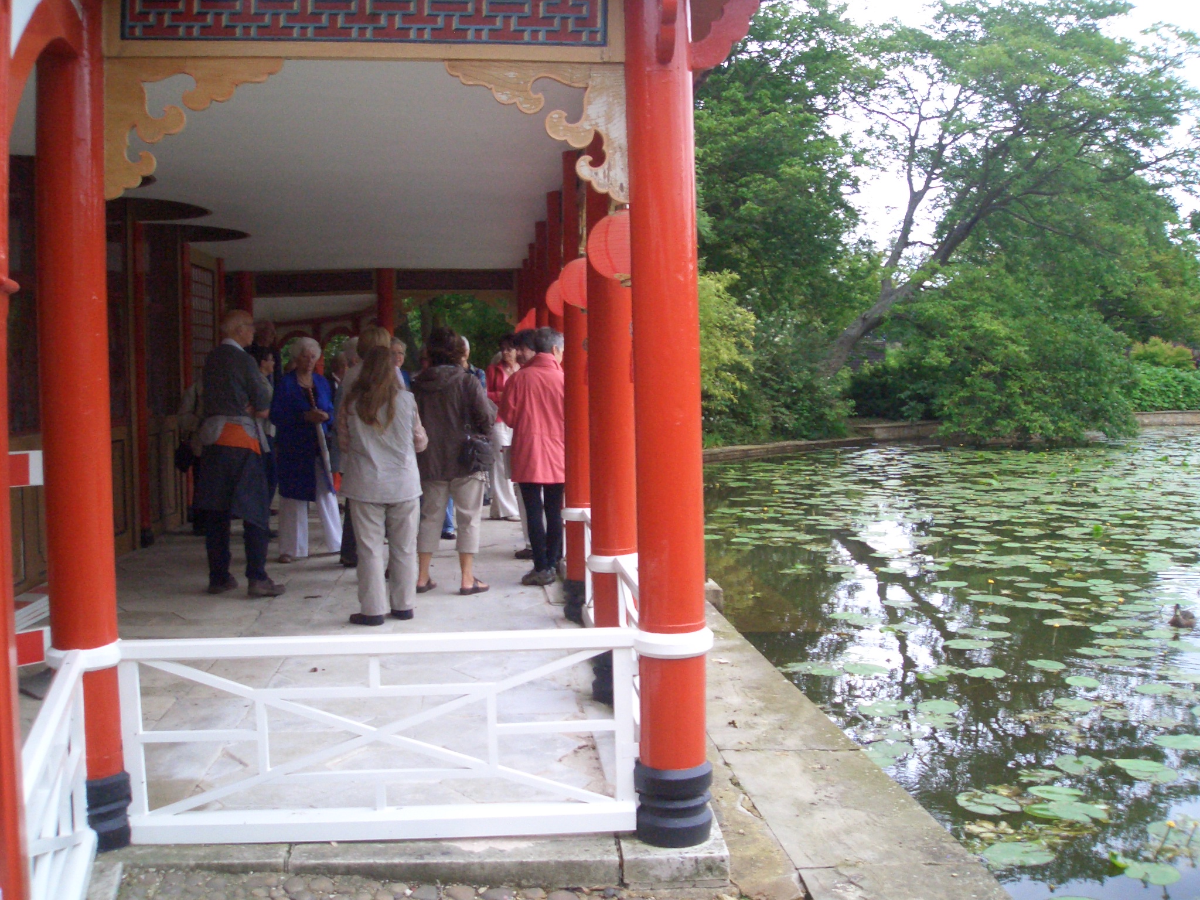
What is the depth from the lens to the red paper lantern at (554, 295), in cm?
629.3
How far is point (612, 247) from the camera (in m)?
3.771
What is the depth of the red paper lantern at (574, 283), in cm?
523.8
